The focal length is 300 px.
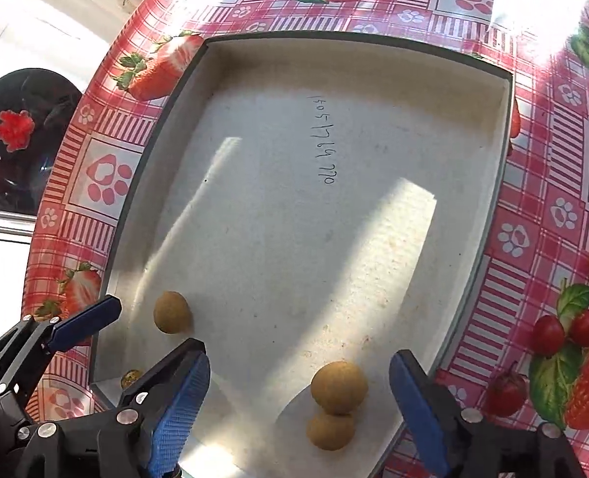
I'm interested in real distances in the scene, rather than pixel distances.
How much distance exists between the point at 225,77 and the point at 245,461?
28.6 centimetres

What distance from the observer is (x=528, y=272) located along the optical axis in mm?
128

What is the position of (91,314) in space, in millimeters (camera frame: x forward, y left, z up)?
(157, 130, -44)

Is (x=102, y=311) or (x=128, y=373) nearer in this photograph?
(x=102, y=311)

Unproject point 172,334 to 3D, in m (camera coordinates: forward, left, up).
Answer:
(0.184, 0.082, -0.062)

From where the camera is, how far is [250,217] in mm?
185

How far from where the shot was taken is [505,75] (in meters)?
0.112

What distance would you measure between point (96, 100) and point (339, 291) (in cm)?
25.8

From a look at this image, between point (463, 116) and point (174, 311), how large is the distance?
21.5cm

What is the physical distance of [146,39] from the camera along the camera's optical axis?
0.223 metres

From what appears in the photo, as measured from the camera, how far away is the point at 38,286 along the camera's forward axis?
0.201m

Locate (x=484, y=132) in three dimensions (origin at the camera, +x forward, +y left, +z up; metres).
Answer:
(0.141, -0.107, 0.065)

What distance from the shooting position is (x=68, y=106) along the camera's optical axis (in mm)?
960

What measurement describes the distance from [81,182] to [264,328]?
211mm

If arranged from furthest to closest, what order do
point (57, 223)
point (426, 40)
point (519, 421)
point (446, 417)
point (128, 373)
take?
point (57, 223) > point (128, 373) > point (426, 40) > point (519, 421) > point (446, 417)

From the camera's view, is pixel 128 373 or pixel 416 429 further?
pixel 128 373

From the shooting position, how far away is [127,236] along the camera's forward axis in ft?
0.647

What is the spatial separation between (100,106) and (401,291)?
11.12 inches

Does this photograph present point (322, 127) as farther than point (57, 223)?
No

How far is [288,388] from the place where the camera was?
0.160 m

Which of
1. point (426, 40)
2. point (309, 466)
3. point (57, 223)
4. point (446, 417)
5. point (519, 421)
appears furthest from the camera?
point (57, 223)

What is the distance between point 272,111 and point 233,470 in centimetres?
24.9

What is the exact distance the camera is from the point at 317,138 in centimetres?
17.7
